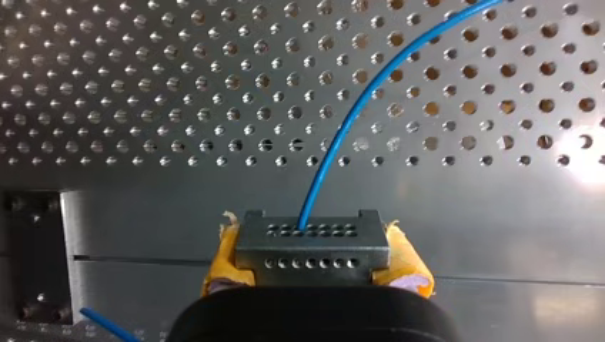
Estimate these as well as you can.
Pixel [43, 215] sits 0.305 m from the camera.
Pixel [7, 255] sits 0.320 m from the camera.
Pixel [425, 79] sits 0.245 m from the camera.
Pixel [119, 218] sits 0.298 m from the camera.
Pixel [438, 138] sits 0.248 m from the camera.
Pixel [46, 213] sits 0.304 m from the camera.
